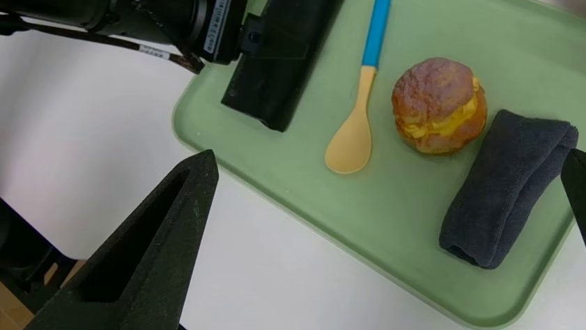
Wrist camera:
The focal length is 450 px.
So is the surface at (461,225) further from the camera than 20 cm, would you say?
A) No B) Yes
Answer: B
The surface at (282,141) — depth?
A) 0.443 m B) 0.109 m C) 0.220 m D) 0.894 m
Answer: A
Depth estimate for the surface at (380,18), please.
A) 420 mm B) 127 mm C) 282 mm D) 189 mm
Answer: A
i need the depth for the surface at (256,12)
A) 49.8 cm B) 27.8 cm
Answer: A
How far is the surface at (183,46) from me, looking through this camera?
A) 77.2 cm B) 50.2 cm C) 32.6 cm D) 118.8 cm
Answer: C
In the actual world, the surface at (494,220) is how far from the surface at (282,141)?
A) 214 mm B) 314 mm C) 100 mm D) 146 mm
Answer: A
